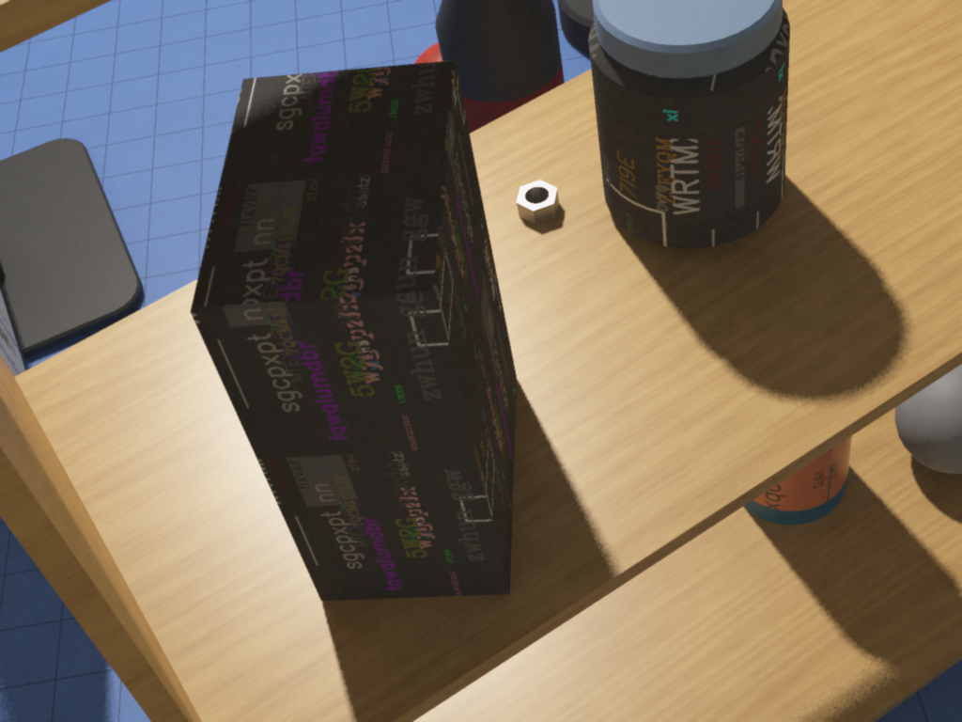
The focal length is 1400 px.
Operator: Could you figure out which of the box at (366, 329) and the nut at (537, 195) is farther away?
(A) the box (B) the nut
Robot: (B) the nut
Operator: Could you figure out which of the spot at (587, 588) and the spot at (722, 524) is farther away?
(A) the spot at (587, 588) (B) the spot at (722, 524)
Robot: (B) the spot at (722, 524)
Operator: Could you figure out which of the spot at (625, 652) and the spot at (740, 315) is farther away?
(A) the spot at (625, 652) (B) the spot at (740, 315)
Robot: (A) the spot at (625, 652)
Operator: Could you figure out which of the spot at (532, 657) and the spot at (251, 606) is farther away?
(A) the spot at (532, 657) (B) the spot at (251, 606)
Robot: (A) the spot at (532, 657)
